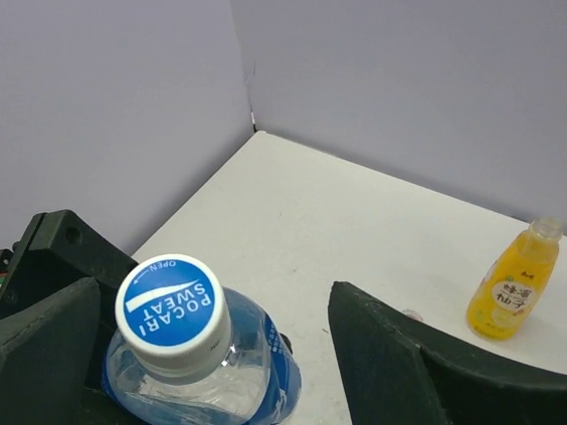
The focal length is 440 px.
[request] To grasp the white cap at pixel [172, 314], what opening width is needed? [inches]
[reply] 1.1
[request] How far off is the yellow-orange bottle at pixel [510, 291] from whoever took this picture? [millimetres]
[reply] 534
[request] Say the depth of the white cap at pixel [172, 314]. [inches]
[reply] 4.5
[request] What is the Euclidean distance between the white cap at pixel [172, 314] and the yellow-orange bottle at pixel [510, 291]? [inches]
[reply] 22.1
